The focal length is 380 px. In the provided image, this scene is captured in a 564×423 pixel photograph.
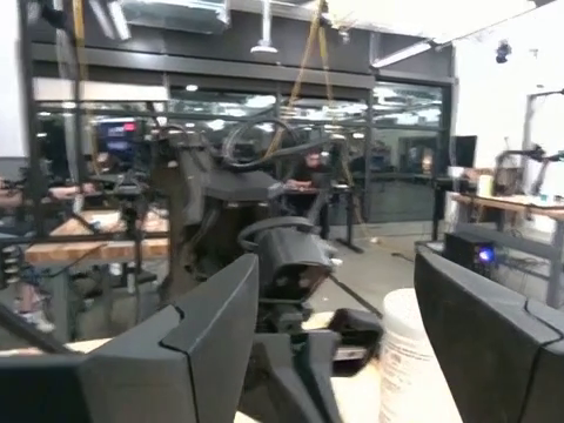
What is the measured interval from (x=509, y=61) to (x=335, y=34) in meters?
2.30

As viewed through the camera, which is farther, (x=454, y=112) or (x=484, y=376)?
(x=454, y=112)

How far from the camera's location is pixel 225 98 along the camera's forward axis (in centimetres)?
491.2

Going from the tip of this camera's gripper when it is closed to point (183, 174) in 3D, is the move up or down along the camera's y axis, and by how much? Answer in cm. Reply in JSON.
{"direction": "up", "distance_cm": 4.7}

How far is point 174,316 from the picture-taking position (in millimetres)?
70

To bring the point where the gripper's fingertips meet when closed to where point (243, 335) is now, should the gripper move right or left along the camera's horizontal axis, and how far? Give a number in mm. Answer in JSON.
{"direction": "left", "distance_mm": 27}

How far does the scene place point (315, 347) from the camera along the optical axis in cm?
26.3

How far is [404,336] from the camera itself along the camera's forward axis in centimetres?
44.3

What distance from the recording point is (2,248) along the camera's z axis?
1596 mm

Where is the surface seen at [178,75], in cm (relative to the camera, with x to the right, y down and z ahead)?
(-127.9, -168.0, 477.9)

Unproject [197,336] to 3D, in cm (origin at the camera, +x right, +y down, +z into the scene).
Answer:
(-1.4, 2.0, 6.3)

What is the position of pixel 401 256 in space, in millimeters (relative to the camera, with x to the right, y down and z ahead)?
(1363, 515, 4273)

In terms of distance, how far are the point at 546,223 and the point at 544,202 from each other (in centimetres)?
18.5

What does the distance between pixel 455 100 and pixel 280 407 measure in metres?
5.97

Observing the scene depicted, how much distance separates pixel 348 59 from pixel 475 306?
213.95 inches

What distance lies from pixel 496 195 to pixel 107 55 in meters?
4.55

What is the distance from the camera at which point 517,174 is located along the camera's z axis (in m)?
3.39

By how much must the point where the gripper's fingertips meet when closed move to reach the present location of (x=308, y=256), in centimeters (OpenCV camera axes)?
(0.1, 1.4, 15.7)

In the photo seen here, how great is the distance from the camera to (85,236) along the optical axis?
169.6cm

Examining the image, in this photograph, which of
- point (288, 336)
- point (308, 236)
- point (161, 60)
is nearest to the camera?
point (288, 336)

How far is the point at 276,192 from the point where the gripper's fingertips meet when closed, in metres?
0.21

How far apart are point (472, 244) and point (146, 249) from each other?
8.798 ft

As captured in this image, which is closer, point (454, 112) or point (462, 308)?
point (462, 308)

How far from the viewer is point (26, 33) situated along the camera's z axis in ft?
5.54

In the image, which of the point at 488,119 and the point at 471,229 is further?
the point at 488,119

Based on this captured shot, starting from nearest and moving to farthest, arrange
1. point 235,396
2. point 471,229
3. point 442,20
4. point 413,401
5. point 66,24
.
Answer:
point 235,396 → point 413,401 → point 66,24 → point 471,229 → point 442,20

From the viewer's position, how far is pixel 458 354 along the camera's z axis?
0.267ft
